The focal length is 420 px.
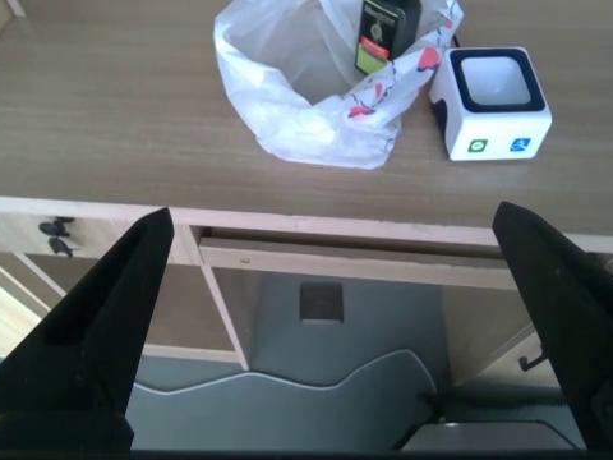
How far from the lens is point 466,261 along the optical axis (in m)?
0.50

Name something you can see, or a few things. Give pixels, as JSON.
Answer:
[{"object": "bag", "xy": [305, 95]}]

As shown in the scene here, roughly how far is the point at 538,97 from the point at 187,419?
0.92 metres

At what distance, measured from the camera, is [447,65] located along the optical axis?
44.5cm

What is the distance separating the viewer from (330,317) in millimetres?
1079

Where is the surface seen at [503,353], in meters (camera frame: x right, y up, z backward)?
(0.357, -0.224, -0.766)

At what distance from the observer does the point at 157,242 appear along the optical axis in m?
0.12

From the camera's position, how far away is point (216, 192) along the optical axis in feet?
1.37

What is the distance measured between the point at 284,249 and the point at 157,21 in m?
0.38

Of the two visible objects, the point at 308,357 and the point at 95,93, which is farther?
the point at 308,357

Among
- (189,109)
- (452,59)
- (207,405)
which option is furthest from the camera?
(207,405)

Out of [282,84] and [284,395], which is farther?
[284,395]

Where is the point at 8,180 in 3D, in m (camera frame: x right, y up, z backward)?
(-0.306, 0.050, -0.421)

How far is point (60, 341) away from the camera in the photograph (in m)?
0.08

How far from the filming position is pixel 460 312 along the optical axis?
0.99 meters

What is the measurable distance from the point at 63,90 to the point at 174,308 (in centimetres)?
56.5

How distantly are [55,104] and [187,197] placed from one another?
8.85 inches

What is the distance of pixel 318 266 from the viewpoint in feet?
1.74
